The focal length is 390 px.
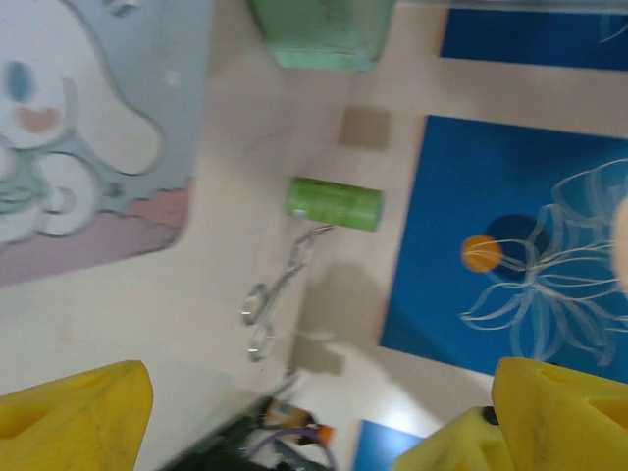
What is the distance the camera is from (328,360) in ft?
2.21

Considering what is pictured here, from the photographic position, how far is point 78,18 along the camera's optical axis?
0.300ft

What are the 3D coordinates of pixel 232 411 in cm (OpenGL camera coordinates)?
(-9.1, -19.5, -42.4)

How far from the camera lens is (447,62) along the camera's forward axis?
0.70 metres

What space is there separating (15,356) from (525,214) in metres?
0.68

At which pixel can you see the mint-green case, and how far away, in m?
(320,33), 0.302 m

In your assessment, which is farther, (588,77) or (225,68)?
(588,77)

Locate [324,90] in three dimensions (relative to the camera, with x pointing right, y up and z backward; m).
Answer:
(0.013, 0.191, -0.510)

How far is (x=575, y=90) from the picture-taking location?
64.1 cm

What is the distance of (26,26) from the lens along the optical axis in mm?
81

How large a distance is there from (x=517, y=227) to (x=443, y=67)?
1.035 ft

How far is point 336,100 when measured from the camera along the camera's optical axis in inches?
22.65

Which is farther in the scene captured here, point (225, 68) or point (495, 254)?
point (495, 254)

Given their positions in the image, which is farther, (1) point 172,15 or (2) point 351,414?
(2) point 351,414

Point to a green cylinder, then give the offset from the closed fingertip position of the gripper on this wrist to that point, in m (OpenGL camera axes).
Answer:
[334,203], offset (0.021, 0.071, -0.347)

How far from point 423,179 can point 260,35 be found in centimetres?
43.4

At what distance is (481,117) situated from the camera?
0.67 meters

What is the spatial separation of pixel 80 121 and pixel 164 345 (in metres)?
0.22

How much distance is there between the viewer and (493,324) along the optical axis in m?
0.62
